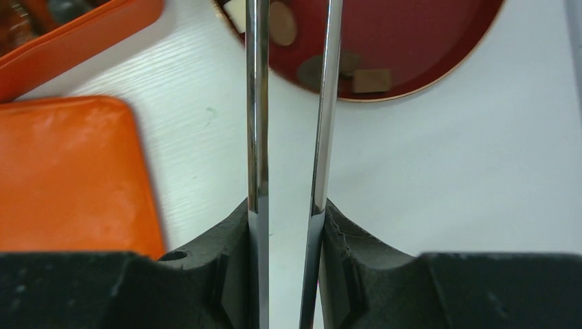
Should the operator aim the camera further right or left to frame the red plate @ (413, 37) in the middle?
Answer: Right
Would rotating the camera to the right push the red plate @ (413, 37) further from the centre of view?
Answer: No
